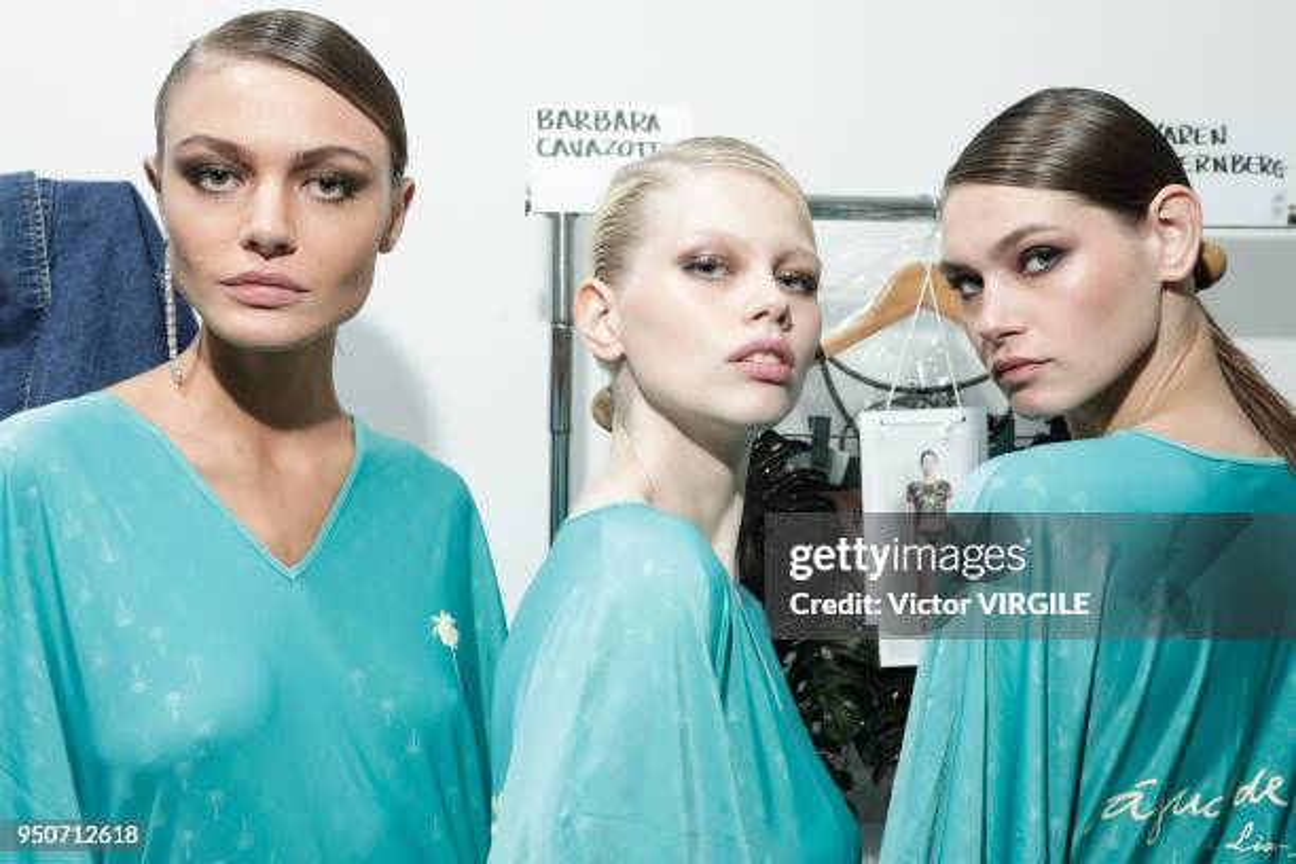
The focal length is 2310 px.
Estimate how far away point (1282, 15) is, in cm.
247.4
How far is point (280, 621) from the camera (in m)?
1.845
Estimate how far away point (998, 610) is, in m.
1.819
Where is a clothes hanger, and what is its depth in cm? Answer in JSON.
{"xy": [896, 306], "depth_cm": 227.3}
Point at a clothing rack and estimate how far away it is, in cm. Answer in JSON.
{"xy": [568, 289], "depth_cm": 213.8}
